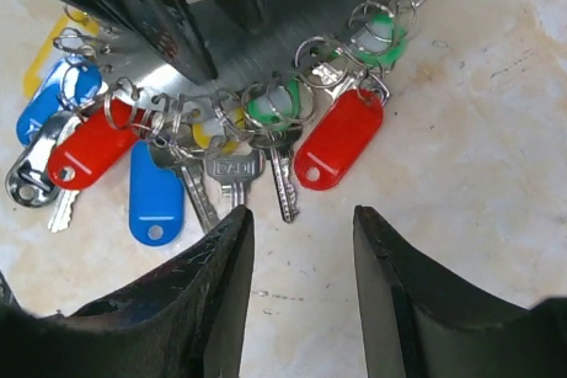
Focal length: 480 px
Q1. For 'the gripper does not have the yellow-tagged key located at (x=46, y=58) on its ___ side' to be accurate in the camera view, which word goes in the blank, left or right?
Options: left | right
A1. right

Q2. Splitting the image down the middle, would the left piece hold more or less of the green-tagged key located at (x=380, y=27) than the right piece?
Options: less | more
A2. less

Q3. If this photo were rotated 180 degrees, would the green-tagged key located at (x=380, y=27) end up to the left or right of the yellow-tagged key located at (x=46, y=58)?
Options: left | right
A3. left

